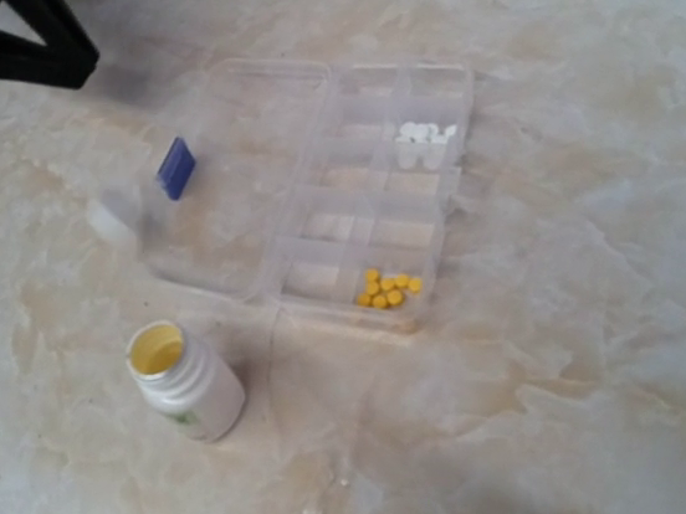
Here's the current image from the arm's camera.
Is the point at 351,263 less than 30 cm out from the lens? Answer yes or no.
yes

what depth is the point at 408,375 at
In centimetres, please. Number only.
22.5

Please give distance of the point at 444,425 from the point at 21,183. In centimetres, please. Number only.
27.5

